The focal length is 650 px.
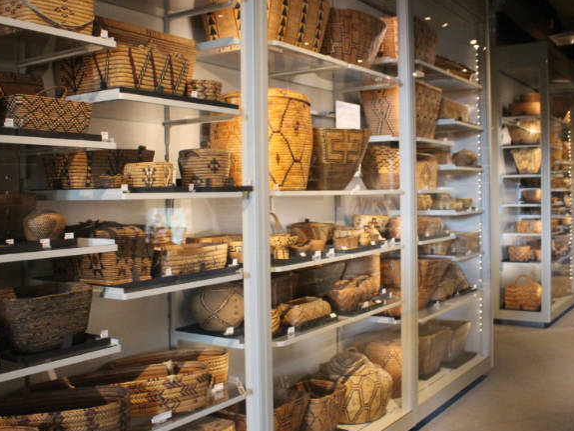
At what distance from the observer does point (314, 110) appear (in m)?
3.90

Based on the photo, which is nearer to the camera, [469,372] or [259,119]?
[259,119]

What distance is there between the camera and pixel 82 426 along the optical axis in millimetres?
2153

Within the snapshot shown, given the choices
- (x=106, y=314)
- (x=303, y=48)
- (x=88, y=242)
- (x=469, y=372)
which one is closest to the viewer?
(x=88, y=242)

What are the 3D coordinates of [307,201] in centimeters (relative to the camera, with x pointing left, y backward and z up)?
(-13, -390, 8)

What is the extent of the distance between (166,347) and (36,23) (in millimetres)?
1558

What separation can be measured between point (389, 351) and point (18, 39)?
9.27 ft

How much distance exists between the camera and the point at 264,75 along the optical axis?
290 cm

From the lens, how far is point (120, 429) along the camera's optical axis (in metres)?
2.26

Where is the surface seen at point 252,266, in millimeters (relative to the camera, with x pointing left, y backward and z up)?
(154, -2882, -226)

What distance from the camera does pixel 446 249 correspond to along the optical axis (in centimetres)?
483

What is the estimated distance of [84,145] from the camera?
87.4 inches

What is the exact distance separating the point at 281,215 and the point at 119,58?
1477mm

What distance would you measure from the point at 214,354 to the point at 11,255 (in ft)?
3.84

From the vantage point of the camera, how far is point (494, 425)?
4185mm

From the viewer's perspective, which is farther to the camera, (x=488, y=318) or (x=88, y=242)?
(x=488, y=318)

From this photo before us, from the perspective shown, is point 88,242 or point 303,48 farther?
point 303,48

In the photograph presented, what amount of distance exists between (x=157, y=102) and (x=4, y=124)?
628mm

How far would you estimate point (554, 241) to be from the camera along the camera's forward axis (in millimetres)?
7255

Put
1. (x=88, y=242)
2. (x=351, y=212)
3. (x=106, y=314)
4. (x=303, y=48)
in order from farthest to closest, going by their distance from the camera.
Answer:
(x=351, y=212)
(x=303, y=48)
(x=106, y=314)
(x=88, y=242)

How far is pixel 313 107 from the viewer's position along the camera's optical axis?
12.8 ft

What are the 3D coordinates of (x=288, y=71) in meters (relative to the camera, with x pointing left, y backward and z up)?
(-0.01, -3.43, 0.76)

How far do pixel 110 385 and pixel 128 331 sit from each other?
0.43m
